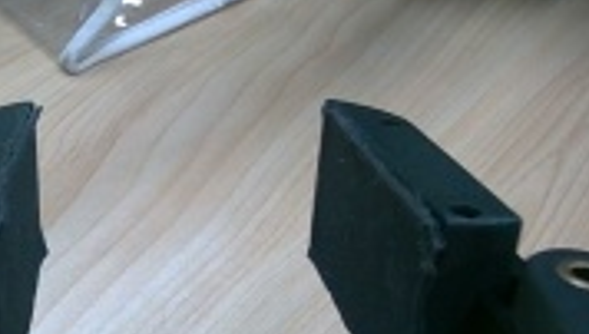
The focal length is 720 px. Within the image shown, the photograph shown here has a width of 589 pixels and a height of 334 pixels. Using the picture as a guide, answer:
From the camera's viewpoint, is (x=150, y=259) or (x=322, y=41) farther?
(x=322, y=41)

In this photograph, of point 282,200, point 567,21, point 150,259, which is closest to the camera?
point 150,259

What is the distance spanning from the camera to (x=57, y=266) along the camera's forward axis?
0.750 feet

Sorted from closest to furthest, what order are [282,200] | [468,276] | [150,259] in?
[468,276]
[150,259]
[282,200]

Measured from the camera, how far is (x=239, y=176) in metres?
0.273

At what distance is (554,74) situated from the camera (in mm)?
351

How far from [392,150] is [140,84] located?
22.9cm

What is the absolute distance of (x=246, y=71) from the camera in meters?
0.328

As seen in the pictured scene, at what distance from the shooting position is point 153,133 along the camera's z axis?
28.7 centimetres

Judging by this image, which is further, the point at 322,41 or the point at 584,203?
the point at 322,41

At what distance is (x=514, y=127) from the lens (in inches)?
12.49

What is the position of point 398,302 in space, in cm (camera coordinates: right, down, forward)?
(1.2, 1.6, 9.1)

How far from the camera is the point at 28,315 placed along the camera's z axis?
0.096 metres

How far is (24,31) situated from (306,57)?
0.446 ft

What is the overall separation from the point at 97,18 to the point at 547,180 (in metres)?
0.194

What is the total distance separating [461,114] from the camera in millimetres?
320

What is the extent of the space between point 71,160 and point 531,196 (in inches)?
6.74

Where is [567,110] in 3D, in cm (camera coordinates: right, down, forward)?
(11.0, -2.3, 33.1)

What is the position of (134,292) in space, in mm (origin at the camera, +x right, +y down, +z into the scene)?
(-51, 40, 225)

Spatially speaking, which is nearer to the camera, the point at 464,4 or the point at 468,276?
the point at 468,276

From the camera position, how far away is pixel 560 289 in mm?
79

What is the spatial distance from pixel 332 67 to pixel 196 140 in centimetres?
8.2
